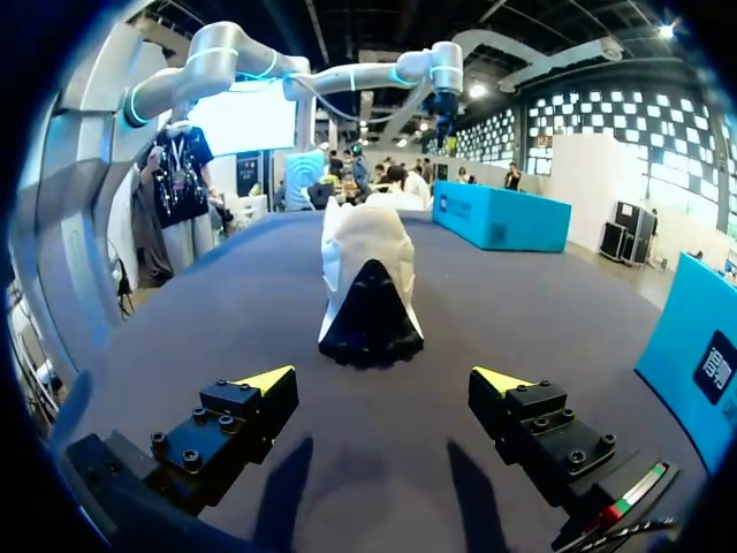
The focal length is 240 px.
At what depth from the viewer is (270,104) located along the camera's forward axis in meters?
1.397

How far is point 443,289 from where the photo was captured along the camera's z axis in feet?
1.062

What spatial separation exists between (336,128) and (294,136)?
5.474m

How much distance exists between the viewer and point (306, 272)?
1.196ft

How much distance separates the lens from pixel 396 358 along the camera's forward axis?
201mm

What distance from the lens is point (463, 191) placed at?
1.882 ft

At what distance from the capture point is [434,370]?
18.8 cm

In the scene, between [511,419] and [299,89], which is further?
[299,89]

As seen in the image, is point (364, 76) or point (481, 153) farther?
point (481, 153)

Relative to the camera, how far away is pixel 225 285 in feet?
1.030

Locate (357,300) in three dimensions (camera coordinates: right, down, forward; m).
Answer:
(-0.019, 0.012, 0.171)

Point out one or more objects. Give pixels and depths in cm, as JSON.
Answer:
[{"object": "sneaker", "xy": [369, 287], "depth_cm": 16.7}]

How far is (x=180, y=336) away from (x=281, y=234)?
17.68 inches

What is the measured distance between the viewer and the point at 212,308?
25.5 cm

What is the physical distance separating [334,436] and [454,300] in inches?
8.70

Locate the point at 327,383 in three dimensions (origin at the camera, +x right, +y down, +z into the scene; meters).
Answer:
(-0.044, 0.077, 0.172)

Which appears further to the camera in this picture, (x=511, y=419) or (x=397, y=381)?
(x=397, y=381)

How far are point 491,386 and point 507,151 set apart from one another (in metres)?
7.457
